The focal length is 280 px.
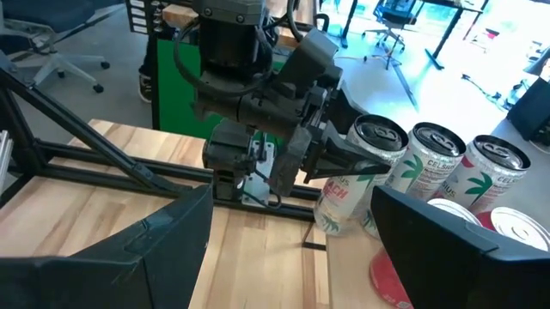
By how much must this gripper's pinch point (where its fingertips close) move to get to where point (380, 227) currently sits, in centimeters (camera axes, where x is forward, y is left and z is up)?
(-0.8, -2.8, -0.9)

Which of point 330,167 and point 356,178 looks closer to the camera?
point 330,167

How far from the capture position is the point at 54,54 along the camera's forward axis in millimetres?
2016

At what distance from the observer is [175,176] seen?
56.8cm

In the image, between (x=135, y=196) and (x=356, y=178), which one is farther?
(x=135, y=196)

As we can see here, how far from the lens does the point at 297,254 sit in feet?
1.618

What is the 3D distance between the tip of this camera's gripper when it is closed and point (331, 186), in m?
0.209

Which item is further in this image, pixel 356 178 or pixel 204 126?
pixel 204 126

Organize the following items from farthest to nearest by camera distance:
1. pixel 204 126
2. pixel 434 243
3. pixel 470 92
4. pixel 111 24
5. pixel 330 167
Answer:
pixel 470 92, pixel 111 24, pixel 204 126, pixel 330 167, pixel 434 243

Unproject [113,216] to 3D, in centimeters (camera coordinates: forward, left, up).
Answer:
(49.0, 28.2, -11.6)

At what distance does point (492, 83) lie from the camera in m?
3.430

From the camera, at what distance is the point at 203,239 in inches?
3.68

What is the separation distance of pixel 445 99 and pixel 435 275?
352.7cm

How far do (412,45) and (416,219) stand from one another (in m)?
4.655

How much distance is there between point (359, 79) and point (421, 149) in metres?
2.988

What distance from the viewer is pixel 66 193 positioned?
19.95 inches

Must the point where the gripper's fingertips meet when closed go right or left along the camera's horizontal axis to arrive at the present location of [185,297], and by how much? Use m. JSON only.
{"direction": "left", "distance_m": 0.036}

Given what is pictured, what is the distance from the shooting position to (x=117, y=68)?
2.362m

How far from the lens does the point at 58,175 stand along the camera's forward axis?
1.711 ft

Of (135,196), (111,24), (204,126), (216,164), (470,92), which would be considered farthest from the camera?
(470,92)

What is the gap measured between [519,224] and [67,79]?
8.718ft

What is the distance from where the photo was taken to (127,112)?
1931 millimetres

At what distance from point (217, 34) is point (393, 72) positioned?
354.4 cm

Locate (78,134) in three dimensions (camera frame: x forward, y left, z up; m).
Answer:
(0.445, 0.314, 0.027)

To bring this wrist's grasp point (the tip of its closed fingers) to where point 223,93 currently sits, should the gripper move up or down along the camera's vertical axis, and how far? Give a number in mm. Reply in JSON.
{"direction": "up", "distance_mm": 74}

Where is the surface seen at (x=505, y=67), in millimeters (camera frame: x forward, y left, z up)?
(3492, -2942, 1059)

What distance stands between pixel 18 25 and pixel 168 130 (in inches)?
44.89
